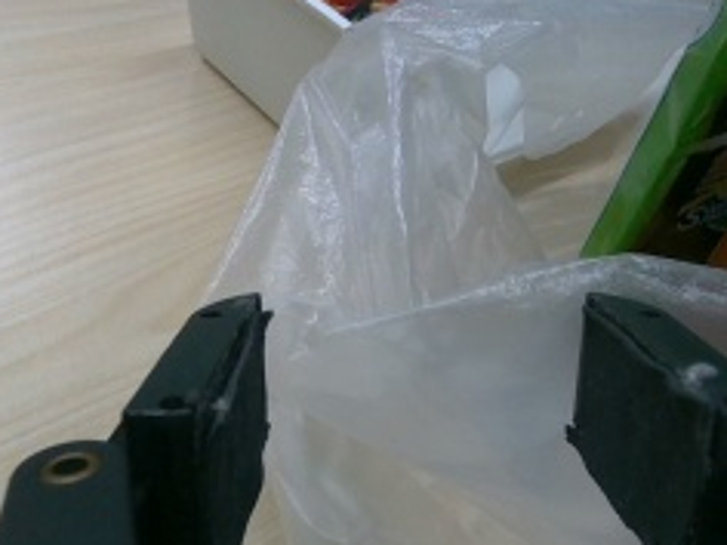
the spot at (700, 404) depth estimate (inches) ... 2.7
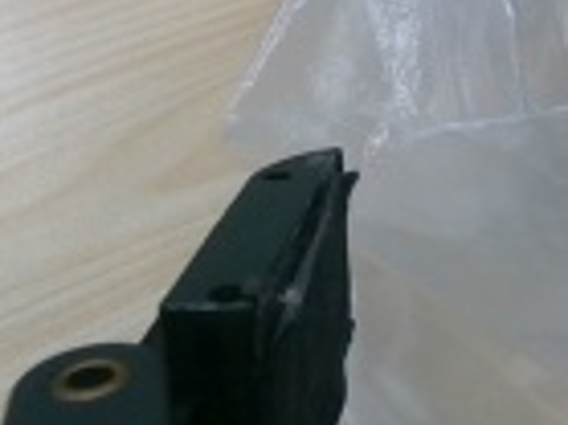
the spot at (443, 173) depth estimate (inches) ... 5.1
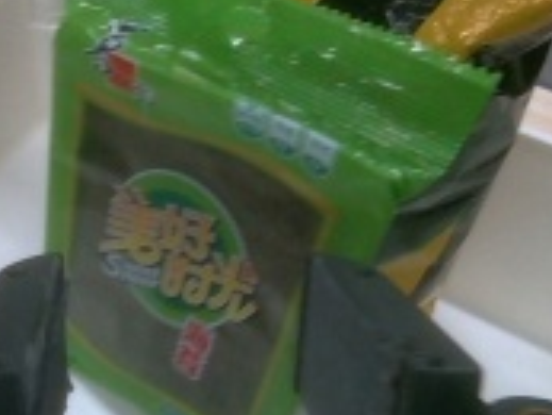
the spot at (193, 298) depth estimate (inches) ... 8.1
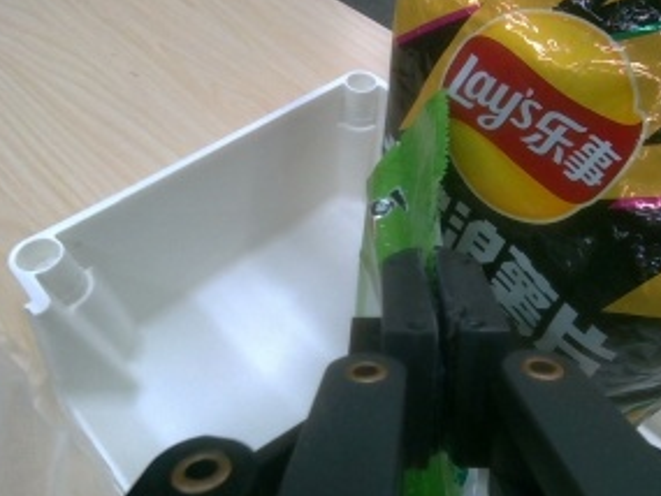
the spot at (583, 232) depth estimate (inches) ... 4.8
